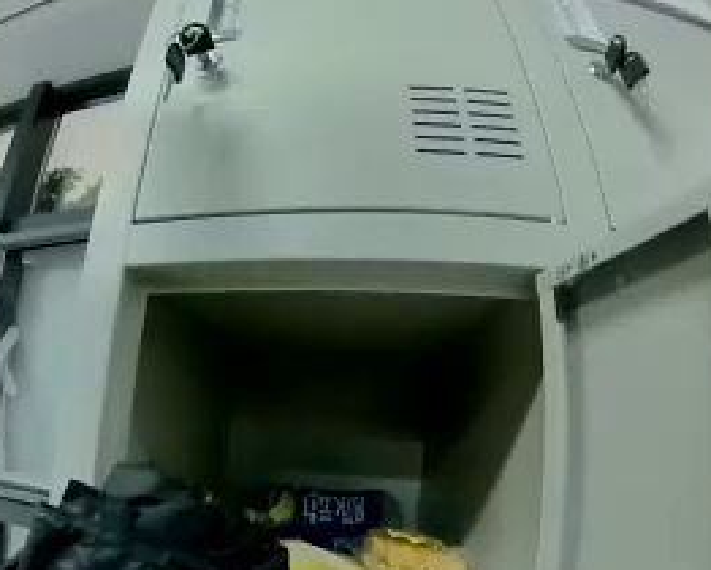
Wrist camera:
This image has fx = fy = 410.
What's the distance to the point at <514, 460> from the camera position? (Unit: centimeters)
I'd estimate 28.6 cm.
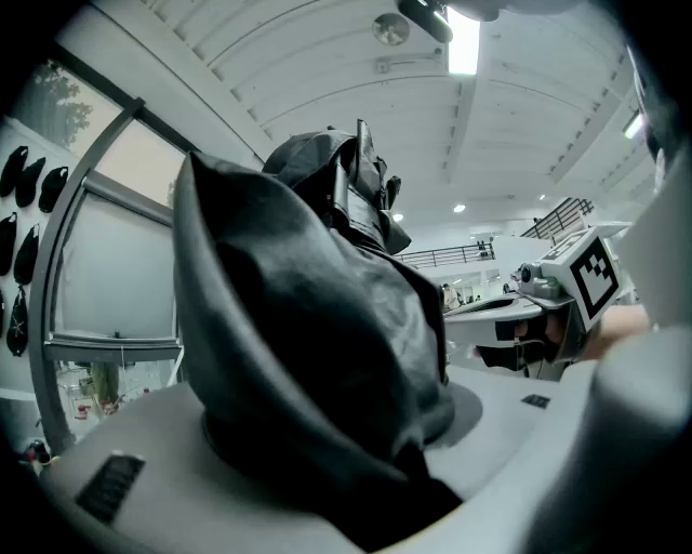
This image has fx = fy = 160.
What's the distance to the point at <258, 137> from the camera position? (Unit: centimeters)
I'd estimate 112.7 cm.
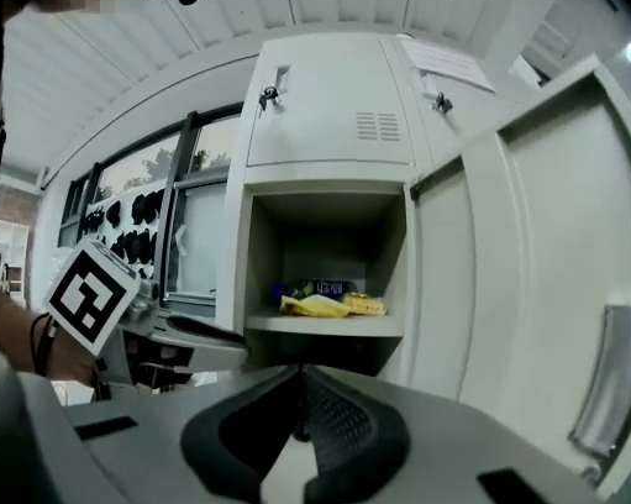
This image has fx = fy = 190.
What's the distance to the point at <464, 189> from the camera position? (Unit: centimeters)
I'd estimate 16.6 cm.
